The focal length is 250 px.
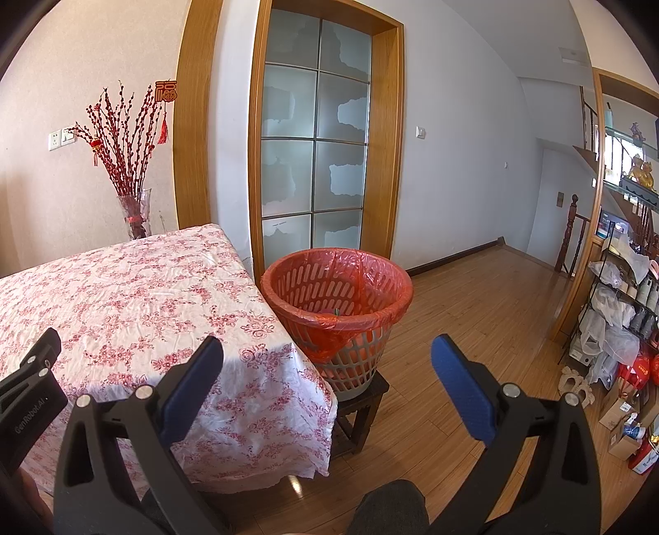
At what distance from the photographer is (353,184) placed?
1.841m

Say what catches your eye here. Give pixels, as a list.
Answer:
- small dark stool [363, 407]
- cluttered shelf rack [618, 321]
- bin [338, 312]
- frosted glass door [317, 164]

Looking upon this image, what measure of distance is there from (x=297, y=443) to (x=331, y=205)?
5.344 ft

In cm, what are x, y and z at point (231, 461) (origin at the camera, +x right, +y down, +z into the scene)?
(-17.6, 34.9, 33.5)

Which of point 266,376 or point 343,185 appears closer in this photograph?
point 266,376

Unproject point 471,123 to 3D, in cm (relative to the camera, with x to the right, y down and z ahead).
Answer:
(141.7, -143.7, 189.3)

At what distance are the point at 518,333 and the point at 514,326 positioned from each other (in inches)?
3.54

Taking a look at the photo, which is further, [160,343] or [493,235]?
[493,235]

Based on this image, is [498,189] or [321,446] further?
[498,189]

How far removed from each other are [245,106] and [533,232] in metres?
4.974

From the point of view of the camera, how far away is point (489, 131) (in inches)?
82.84

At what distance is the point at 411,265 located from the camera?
2.134 m

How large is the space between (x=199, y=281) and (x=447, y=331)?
151.3 cm

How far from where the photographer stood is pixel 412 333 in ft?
4.789

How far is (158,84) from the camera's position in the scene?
0.394 metres

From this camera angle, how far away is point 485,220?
8.819ft

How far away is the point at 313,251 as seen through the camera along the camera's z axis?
23.03 inches

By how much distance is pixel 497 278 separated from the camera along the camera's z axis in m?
2.206
